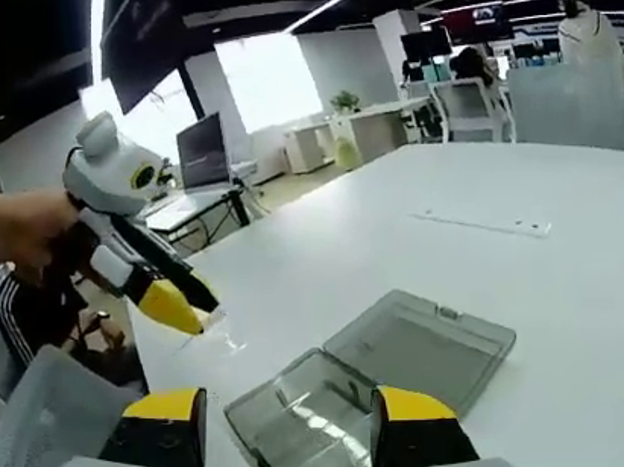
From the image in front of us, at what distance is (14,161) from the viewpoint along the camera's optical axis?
278.2cm

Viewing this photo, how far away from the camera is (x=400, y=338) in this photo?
0.32 metres

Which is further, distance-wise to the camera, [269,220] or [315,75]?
[315,75]

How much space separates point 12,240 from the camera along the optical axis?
196 mm

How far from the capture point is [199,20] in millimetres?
3383

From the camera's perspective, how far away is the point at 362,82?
5572 mm

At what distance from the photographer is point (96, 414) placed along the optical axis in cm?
25.7

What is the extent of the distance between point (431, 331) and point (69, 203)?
0.37 metres

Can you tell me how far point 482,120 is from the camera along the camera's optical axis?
5.967ft

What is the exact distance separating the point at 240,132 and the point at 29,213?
4.81m

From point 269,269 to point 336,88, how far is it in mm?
5453

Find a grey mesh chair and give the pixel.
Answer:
(40,440)

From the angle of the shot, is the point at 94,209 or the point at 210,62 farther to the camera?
the point at 210,62

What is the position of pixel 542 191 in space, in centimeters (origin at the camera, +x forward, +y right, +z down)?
(54.7, 49.3, -9.3)

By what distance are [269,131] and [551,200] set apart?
15.873 feet

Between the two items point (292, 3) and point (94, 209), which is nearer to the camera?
point (94, 209)

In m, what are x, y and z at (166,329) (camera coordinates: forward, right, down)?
(0.516, -0.260, 0.174)

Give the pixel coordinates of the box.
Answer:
(374, 394)

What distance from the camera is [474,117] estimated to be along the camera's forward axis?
188.2cm
